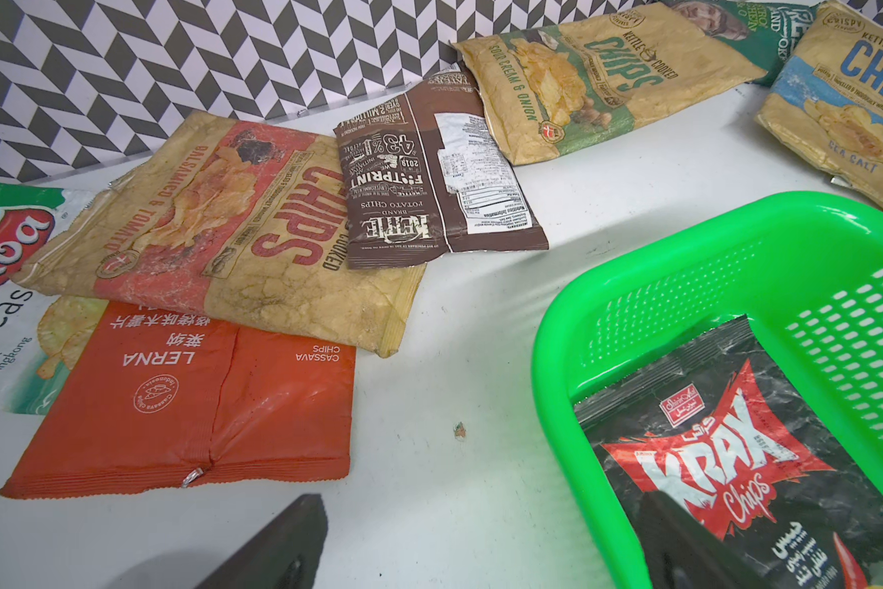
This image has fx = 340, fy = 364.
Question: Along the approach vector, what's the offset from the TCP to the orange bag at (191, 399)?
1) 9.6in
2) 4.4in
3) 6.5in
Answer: 2

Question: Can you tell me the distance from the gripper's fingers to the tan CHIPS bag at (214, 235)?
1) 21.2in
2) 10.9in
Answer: 2

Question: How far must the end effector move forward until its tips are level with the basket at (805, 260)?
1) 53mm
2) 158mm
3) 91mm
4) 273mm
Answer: 2

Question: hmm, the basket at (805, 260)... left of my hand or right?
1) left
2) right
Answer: 2

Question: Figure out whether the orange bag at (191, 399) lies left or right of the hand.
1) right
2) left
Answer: 2

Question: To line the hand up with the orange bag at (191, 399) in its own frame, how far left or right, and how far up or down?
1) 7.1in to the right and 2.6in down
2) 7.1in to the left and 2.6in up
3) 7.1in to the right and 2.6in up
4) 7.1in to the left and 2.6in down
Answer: 4

